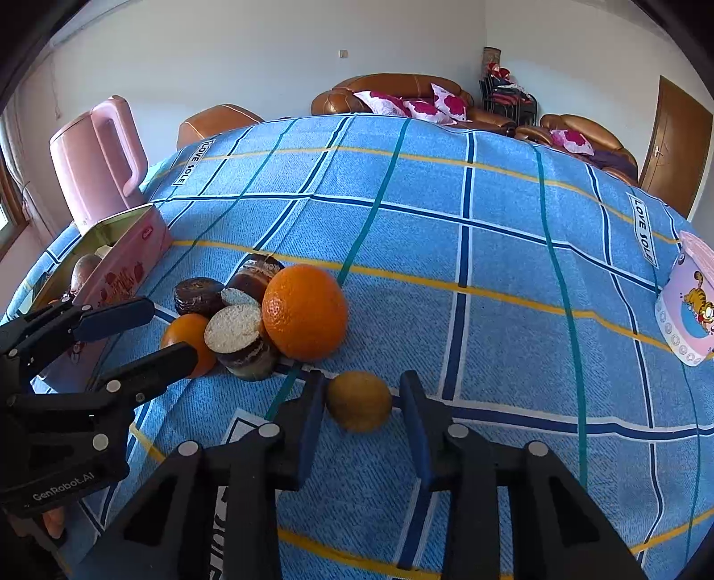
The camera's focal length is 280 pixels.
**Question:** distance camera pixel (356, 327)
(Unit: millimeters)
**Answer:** 152 millimeters, roughly.

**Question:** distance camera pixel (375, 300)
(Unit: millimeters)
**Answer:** 163 millimeters, roughly.

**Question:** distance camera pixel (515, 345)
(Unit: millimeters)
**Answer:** 134 millimeters, roughly.

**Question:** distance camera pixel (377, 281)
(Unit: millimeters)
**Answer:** 173 millimeters, roughly.

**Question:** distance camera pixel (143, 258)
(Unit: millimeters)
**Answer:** 193 millimeters, roughly.

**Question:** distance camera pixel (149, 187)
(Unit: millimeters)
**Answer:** 346 millimeters, roughly.

